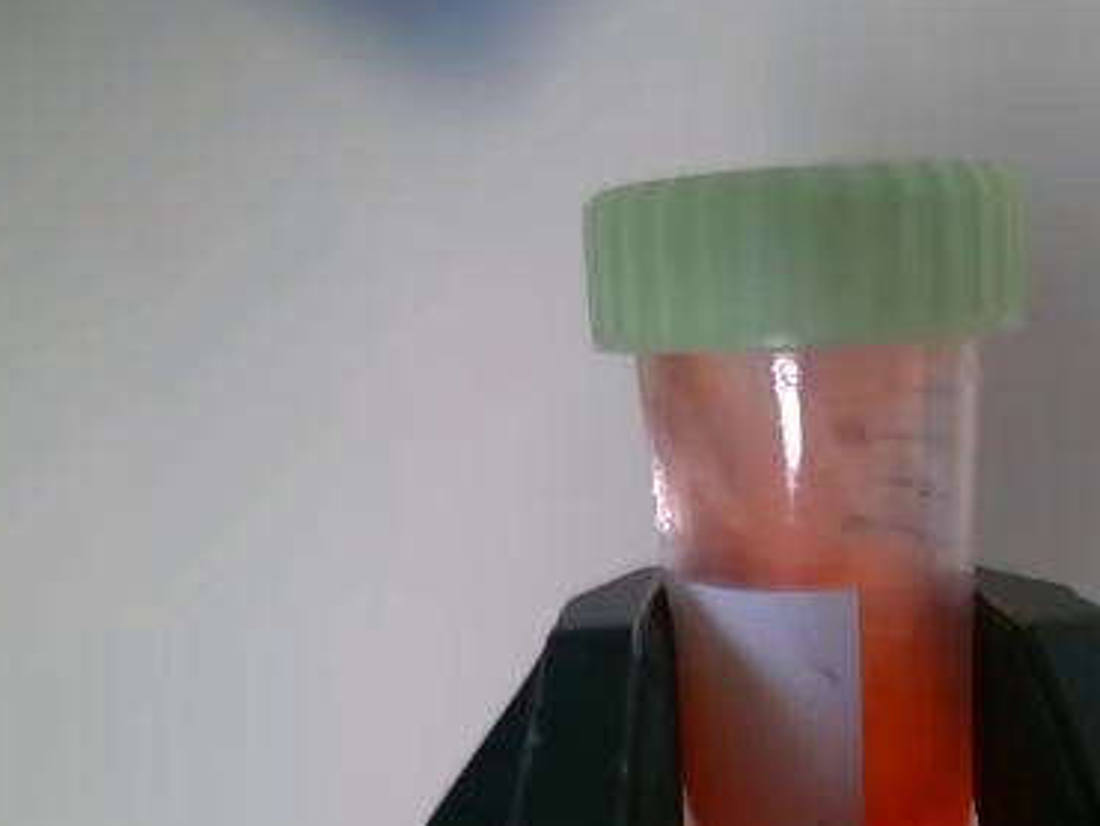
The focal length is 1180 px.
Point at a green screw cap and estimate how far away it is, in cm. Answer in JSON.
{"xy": [786, 257], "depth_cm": 7.8}
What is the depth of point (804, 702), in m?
0.086
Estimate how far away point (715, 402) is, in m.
0.084
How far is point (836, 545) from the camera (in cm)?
8.3
